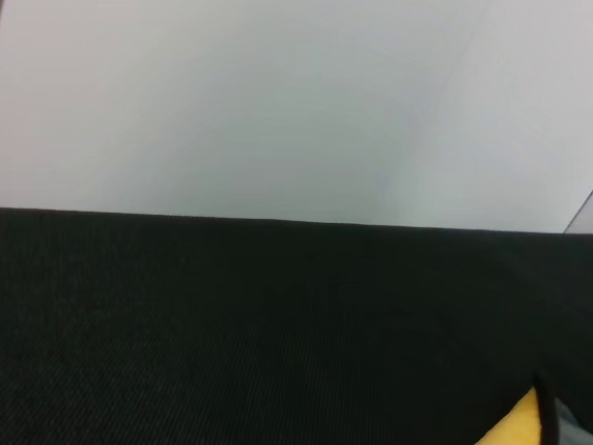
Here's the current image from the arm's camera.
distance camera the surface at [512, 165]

The depth is 72.3 cm.

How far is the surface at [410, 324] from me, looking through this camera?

Approximately 46.0 cm.

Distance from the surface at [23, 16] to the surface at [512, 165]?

Looks like 53.5 cm.

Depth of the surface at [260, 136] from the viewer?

I'd estimate 52.4 cm.

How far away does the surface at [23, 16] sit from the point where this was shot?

38.5 cm or so.

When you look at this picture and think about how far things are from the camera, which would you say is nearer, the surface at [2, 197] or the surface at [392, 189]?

The closer one is the surface at [2, 197].

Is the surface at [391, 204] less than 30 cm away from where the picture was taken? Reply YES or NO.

NO

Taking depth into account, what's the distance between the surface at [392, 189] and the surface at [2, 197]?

36.4 cm

